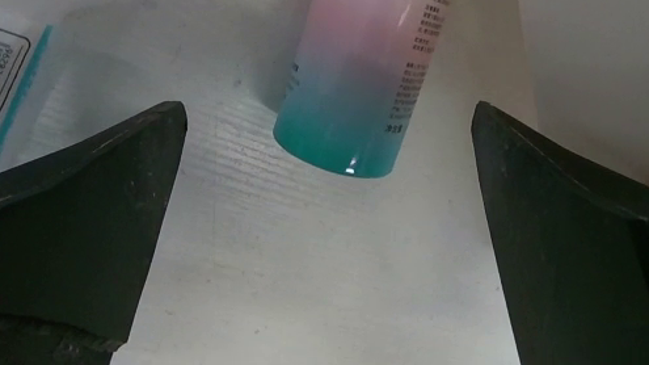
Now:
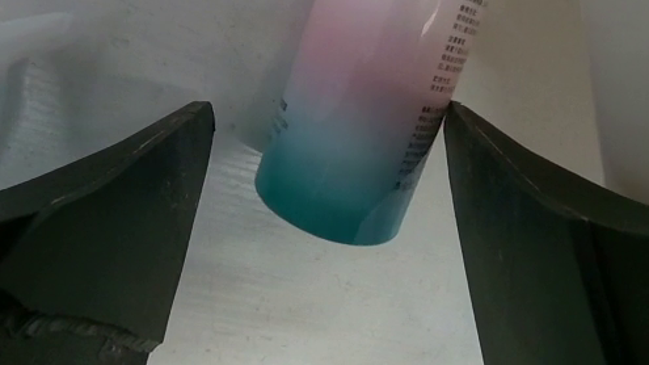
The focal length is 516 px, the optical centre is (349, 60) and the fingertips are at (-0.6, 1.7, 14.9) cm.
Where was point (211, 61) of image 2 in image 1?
[225, 26]
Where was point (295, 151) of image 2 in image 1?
[306, 105]
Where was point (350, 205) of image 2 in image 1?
[353, 144]
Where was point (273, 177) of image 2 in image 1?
[284, 121]
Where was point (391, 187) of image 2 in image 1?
[384, 129]
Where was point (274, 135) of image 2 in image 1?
[288, 92]
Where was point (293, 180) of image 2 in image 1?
[305, 126]
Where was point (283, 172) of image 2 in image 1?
[297, 119]
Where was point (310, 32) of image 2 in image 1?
[313, 9]
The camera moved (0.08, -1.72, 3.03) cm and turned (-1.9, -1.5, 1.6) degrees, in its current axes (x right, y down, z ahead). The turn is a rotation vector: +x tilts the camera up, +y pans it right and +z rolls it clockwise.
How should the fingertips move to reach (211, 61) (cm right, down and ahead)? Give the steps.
Same point in image 1: (225, 26)
Lens distortion: small
Corrected for the turn = (225, 26) rotated by (1.9, 1.5, -1.6) degrees = (238, 12)
Shift in y = 12 - 61 = -49 px
Pixels from centre = 12 - 60 = -48 px
Depth = (focal length * move down - pixels from centre * move ahead) / shift = (516 * (-1.72) - (-48) * 3.03) / (-49) = (-887.52 - (-145.44)) / (-49) = -742.08 / (-49) = 15.1 cm
Right of the camera = (x - centre x) * depth / focal length = (211 - 349) * 15.1 / 516 = -4.0 cm
Down from the camera = (y - centre y) * depth / focal length = (61 - 60) * 15.1 / 516 = 0.0 cm
Offset = (right, down, depth) - fingertips = (-4.0, 0.0, 15.1) - (-0.6, 1.7, 14.9) = (-3.4, -1.7, 0.2) cm
Between the fingers? maybe
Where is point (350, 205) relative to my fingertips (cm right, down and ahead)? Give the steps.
Same point in image 1: (353, 144)
Lens distortion: small
Corrected for the turn = (353, 144) rotated by (1.9, 1.5, -1.6) degrees = (369, 126)
Shift in y = 126 - 205 = -79 px
Pixels from centre = 126 - 60 = 66 px
Depth = (focal length * move down - pixels from centre * move ahead) / shift = (516 * (-1.72) - 66 * 3.03) / (-79) = (-887.52 - 199.98) / (-79) = -1087.5 / (-79) = 13.8 cm
Right of the camera = (x - centre x) * depth / focal length = (350 - 349) * 13.8 / 516 = 0.0 cm
Down from the camera = (y - centre y) * depth / focal length = (205 - 60) * 13.8 / 516 = 3.9 cm
Offset = (right, down, depth) - fingertips = (0.0, 3.9, 13.8) - (-0.6, 1.7, 14.9) = (0.6, 2.2, -1.1) cm
Between the fingers? yes
